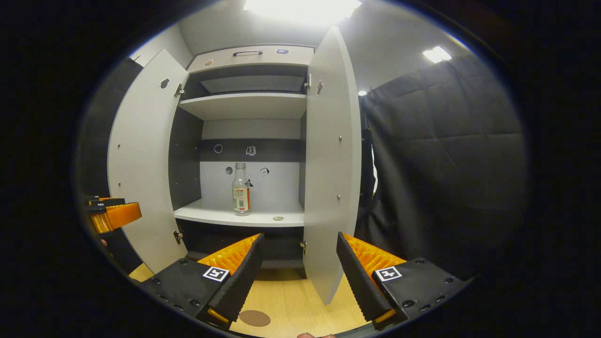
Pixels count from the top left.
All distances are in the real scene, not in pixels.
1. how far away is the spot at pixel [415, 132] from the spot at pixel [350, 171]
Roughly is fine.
821 millimeters.
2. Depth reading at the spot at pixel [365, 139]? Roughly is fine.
1120 millimeters.
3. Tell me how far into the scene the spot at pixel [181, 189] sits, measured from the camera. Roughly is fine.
433 millimeters.
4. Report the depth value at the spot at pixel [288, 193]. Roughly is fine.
689 millimeters.
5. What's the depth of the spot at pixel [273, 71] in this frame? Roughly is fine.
435 millimeters.
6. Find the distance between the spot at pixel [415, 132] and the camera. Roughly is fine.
669 millimeters.
